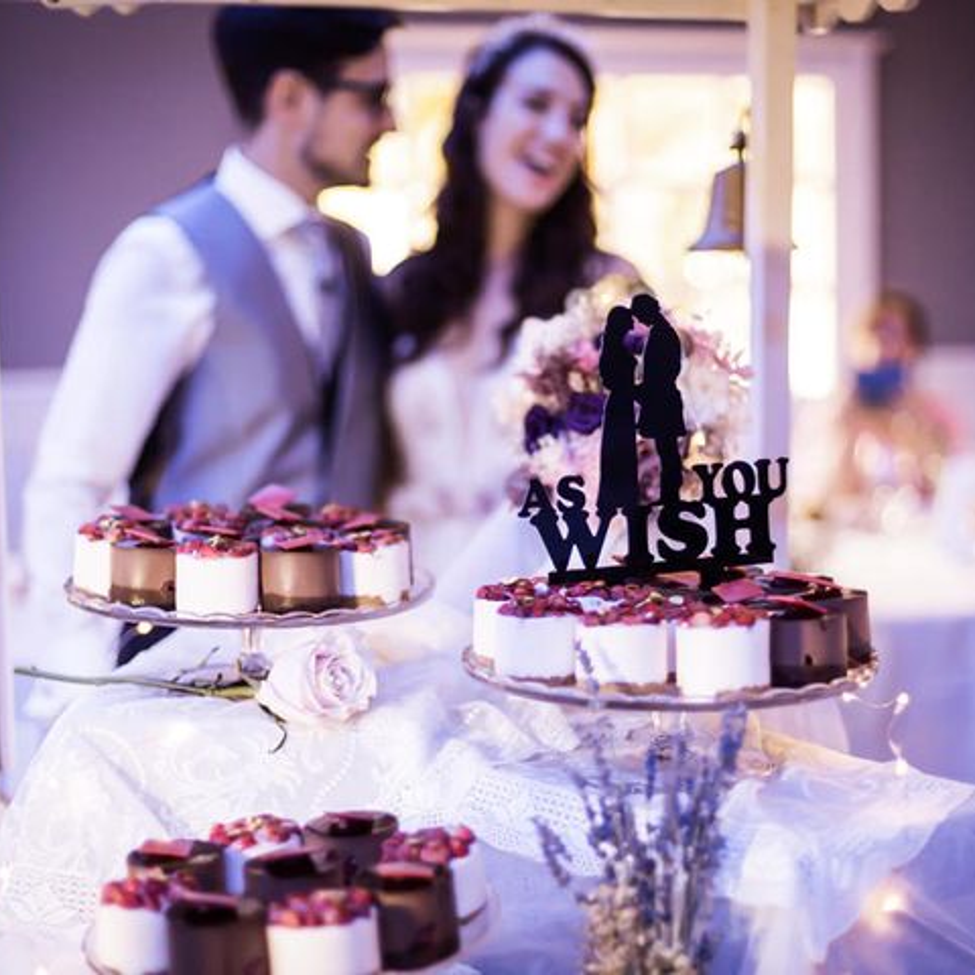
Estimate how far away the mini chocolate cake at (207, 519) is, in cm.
279.4
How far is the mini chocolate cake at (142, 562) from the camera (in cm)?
258.6
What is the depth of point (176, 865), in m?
1.948
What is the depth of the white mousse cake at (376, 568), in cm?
259.6
